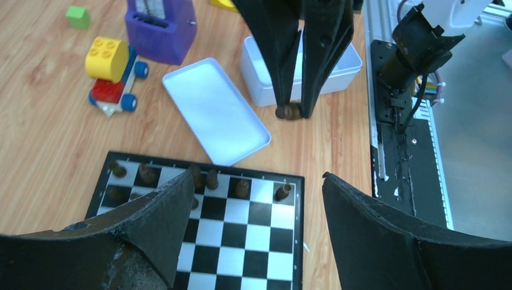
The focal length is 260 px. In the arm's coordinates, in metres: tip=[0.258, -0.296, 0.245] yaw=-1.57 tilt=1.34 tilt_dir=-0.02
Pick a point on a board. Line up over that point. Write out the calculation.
Board: pixel (240, 253)
Going straight down, the gripper lands at: (242, 231)
Offset right in the picture ~ -0.001 m
Offset up in the picture ~ -0.028 m
Picture right, in the arm's axes = (cos(yaw), sin(yaw)) = (cos(-1.57), sin(-1.57)) = (0.001, -1.000)
Picture up, in the arm's axes = (-sin(yaw), cos(yaw)) = (1.000, 0.001)
Move = offset right * picture right + offset up * picture up = -0.001 * (0.001, -1.000) + (-0.028) * (1.000, 0.001) = (-0.028, 0.001) m
New position = tip + move = (0.258, -0.296) + (-0.028, 0.001) = (0.230, -0.295) m
Length of the move = sqrt((-0.028)**2 + 0.001**2) = 0.028 m
Lined up before the move (within 0.02 m)? 0.028 >= 0.02, so no
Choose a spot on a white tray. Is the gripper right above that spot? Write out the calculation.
White tray: pixel (228, 128)
Going straight down, the gripper lands at: (242, 231)
Offset right in the picture ~ -0.028 m
Offset up in the picture ~ 0.158 m
Picture right, in the arm's axes = (cos(yaw), sin(yaw)) = (cos(-1.57), sin(-1.57)) = (0.001, -1.000)
Picture up, in the arm's axes = (-sin(yaw), cos(yaw)) = (1.000, 0.001)
Move = offset right * picture right + offset up * picture up = -0.028 * (0.001, -1.000) + 0.158 * (1.000, 0.001) = (0.158, 0.028) m
New position = tip + move = (0.258, -0.296) + (0.158, 0.028) = (0.416, -0.268) m
Length of the move = sqrt(0.158**2 + 0.028**2) = 0.160 m
Lined up (within 0.02 m)? 0.160 >= 0.02, so no
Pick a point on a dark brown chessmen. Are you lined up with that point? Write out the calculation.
Dark brown chessmen: pixel (118, 170)
Going straight down, the gripper lands at: (242, 231)
Offset right in the picture ~ -0.167 m
Offset up in the picture ~ 0.069 m
Picture right, in the arm's axes = (cos(yaw), sin(yaw)) = (cos(-1.57), sin(-1.57)) = (0.001, -1.000)
Picture up, in the arm's axes = (-sin(yaw), cos(yaw)) = (1.000, 0.001)
Move = offset right * picture right + offset up * picture up = -0.167 * (0.001, -1.000) + 0.069 * (1.000, 0.001) = (0.069, 0.167) m
New position = tip + move = (0.258, -0.296) + (0.069, 0.167) = (0.327, -0.129) m
Length of the move = sqrt(0.069**2 + 0.167**2) = 0.181 m
Lined up (within 0.02 m)? 0.181 >= 0.02, so no
